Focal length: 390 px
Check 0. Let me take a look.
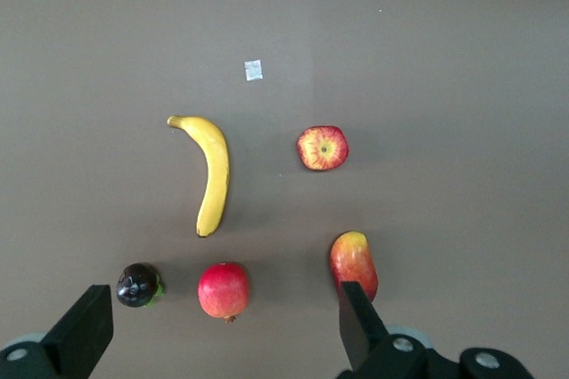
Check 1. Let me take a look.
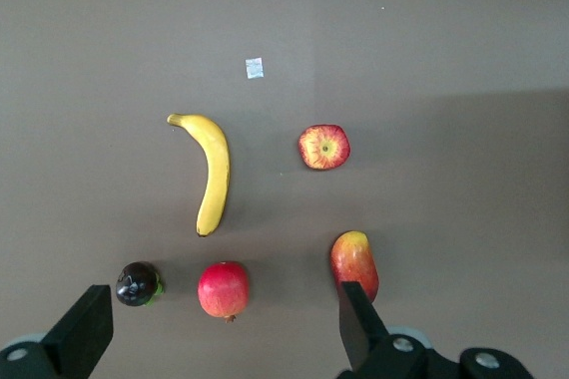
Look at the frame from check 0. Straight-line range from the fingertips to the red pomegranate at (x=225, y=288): 42 centimetres.
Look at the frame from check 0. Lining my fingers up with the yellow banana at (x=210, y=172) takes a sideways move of 5 centimetres to the left.
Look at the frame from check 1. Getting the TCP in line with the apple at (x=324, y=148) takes 11 centimetres to the right and 3 centimetres up.
